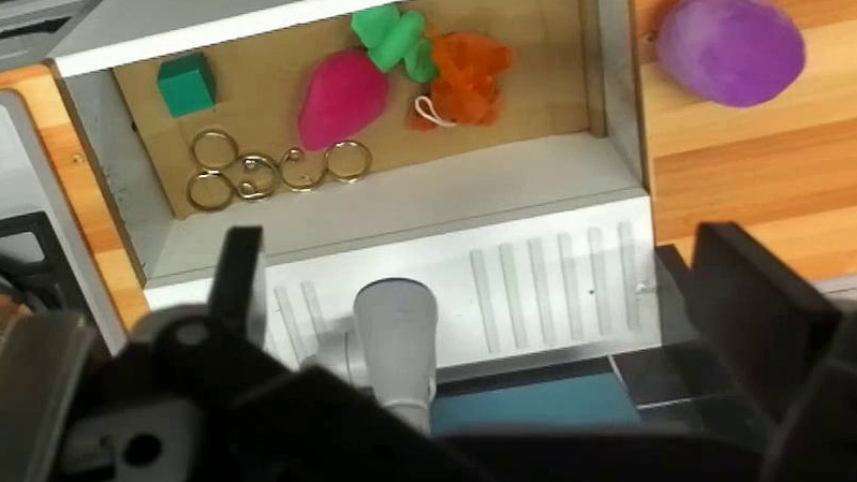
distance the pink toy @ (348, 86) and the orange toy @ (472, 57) 8.3cm
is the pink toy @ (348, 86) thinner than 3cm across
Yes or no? No
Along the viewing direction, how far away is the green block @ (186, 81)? 52.9cm
